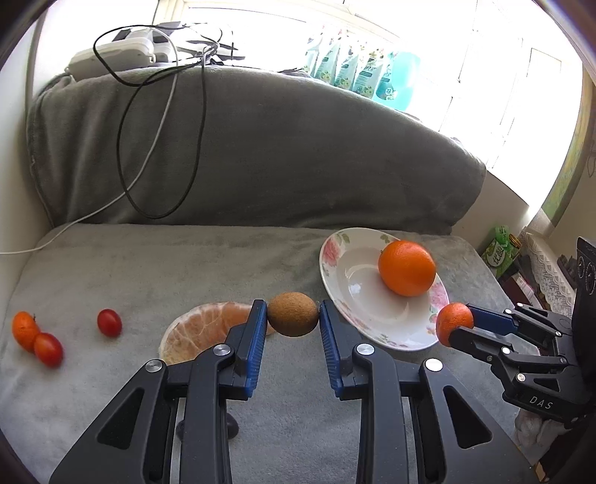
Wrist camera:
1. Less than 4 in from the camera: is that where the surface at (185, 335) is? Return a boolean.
False
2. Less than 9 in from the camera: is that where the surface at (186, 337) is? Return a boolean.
True
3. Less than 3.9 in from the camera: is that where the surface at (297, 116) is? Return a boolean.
False
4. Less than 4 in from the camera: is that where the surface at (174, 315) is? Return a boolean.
False
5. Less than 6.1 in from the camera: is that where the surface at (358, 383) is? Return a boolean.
True
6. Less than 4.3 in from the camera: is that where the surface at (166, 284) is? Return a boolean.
False
